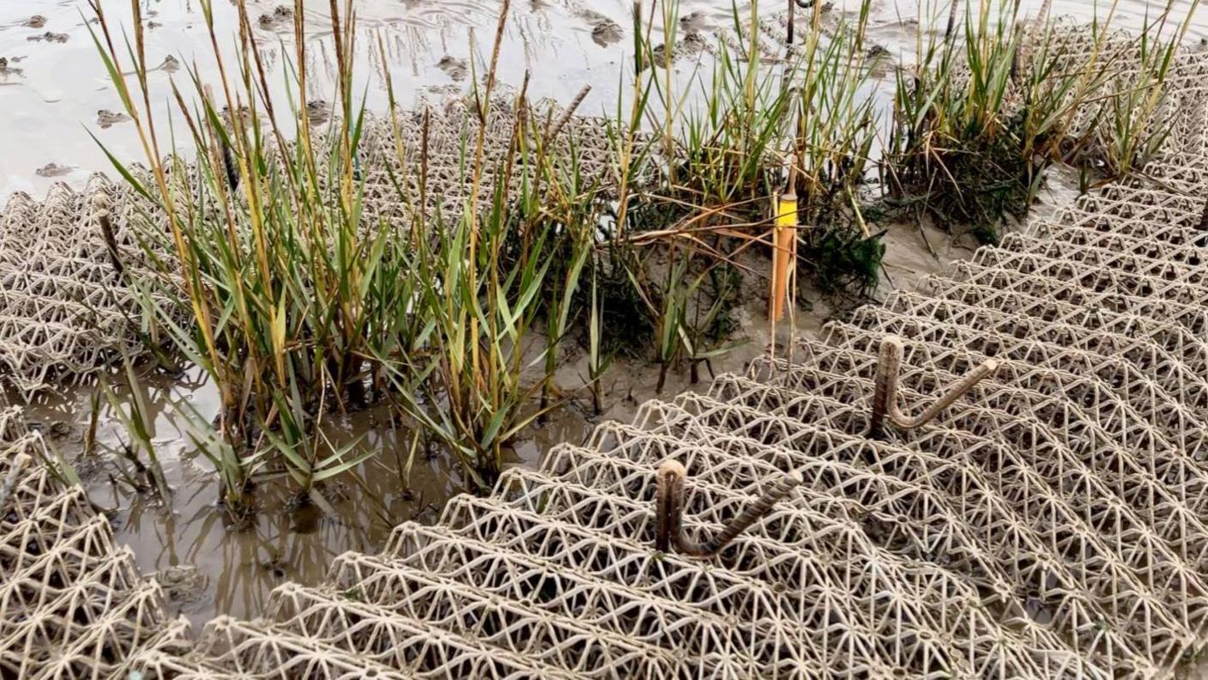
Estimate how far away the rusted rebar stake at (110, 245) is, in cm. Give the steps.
Opposite edges: (101, 211), (121, 274)
Physical size ≈ 18.5 cm
Apparent size = √((121 − 101)² + (274 − 211)²) = 66 px
Focal length ≈ 970 px
Distance from the camera = focal length × physical size ÷ apparent size = 970 × 18.5 ÷ 66 = 271.9 cm
